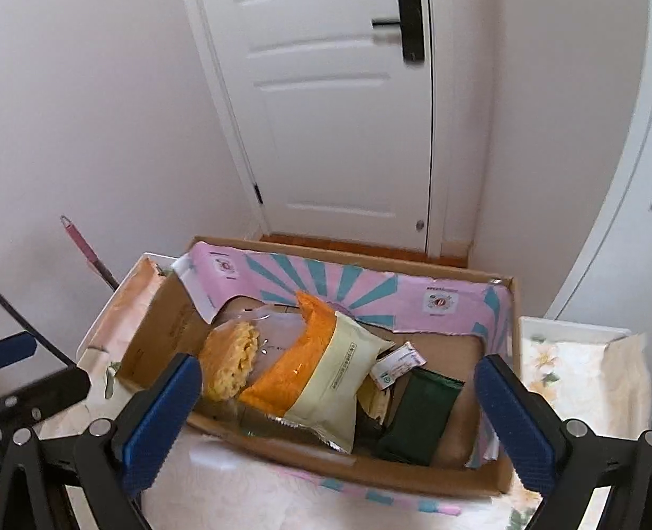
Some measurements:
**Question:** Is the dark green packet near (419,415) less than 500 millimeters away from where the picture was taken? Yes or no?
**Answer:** Yes

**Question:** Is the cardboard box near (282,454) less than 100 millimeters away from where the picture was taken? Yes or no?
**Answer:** No

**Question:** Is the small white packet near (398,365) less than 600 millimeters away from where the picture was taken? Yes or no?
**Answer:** Yes

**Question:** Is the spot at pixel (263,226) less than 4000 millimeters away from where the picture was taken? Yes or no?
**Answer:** Yes

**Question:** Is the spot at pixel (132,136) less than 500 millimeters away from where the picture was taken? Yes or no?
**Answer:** No

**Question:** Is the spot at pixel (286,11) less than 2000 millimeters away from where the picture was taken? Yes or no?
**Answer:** Yes

